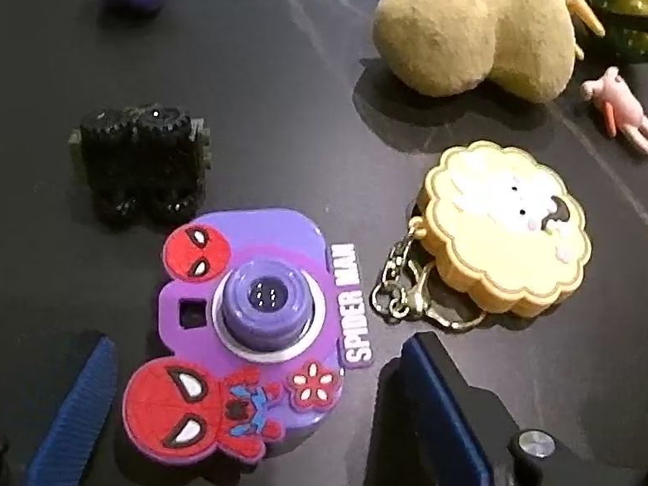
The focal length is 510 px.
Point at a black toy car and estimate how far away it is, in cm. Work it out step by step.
Pixel: (144, 161)
Endpoints: (83, 169), (209, 165)
Span in pixels = sqrt((209 - 83)^2 + (169 - 165)^2) = 126 px
Real span: about 3.5 cm
Depth = focal length * real span / span in pixels = 510 * 3.5 / 126 = 14.2 cm
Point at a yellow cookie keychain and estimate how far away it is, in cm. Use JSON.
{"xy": [504, 240], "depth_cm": 12.8}
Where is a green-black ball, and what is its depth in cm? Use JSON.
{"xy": [638, 0], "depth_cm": 16.0}
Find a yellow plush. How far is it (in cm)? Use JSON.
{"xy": [479, 29], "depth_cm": 14.9}
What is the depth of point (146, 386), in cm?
9.9
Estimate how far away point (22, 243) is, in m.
0.14
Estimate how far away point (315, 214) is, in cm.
14.8
